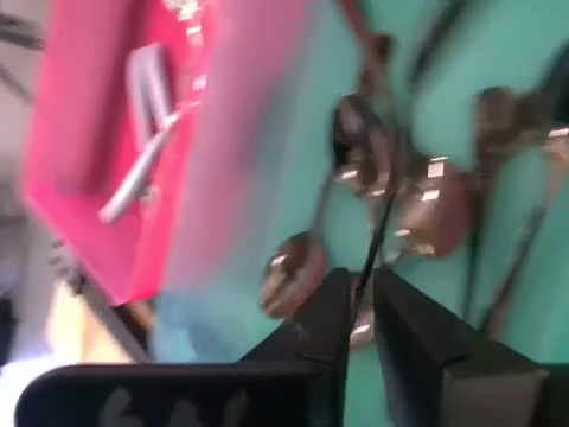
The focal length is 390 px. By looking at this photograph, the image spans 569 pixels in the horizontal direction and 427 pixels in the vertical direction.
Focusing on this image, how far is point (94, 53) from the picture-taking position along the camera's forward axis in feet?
1.10

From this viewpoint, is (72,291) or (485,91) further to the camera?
(72,291)

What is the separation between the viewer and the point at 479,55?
0.563 feet

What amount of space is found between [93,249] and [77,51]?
16.3 cm

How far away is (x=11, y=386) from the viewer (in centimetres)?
285.8

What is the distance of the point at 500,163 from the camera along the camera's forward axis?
0.17m

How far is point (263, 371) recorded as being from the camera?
3.6 centimetres

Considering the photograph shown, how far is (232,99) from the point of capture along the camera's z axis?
0.22 metres

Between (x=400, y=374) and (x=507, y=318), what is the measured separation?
123 mm

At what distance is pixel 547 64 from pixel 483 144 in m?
0.04

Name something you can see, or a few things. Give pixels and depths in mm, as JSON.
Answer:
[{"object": "thin dark-handled spoon", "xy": [376, 237], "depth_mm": 204}]

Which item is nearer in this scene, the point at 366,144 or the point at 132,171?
the point at 366,144

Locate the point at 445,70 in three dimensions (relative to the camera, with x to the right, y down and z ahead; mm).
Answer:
(79, -71, 182)

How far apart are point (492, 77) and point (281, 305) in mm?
159

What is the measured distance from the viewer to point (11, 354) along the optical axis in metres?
2.89

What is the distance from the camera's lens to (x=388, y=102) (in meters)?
0.20

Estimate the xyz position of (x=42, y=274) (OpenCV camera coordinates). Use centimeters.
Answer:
(-150.9, 38.4, 256.1)

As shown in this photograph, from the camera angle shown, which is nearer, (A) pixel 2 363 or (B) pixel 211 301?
(B) pixel 211 301
